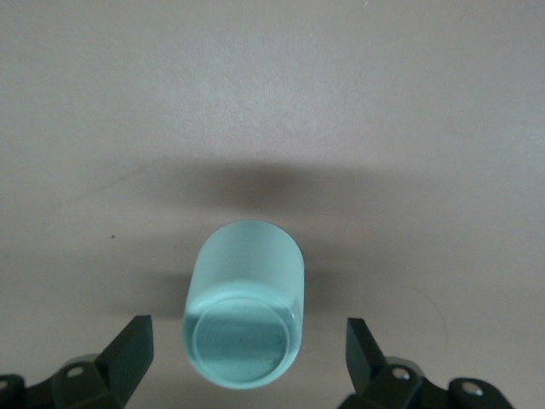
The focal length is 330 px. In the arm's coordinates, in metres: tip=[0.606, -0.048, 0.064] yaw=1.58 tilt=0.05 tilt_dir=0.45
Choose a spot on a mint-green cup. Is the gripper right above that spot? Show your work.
Mint-green cup: at (245, 329)
Going straight down, the gripper lands at: (252, 325)
Gap right in the image ≈ -0.003 m
Gap up in the image ≈ 0.005 m
Image right, in the arm's axes = (cos(yaw), sin(yaw)) = (cos(1.58), sin(1.58)) = (-0.009, 1.000)
Image up, in the arm's axes = (-sin(yaw), cos(yaw)) = (-1.000, -0.009)
Move = gap right * image right + gap up * image up = -0.003 * (-0.009, 1.000) + 0.005 * (-1.000, -0.009) = (-0.005, -0.003) m
Target = tip + move = (0.606, -0.048) + (-0.005, -0.003) = (0.601, -0.051) m
Length of the move = sqrt((-0.005)^2 + (-0.003)^2) = 0.006 m
Lined up (within 0.02 m)? 0.006 < 0.02, so yes
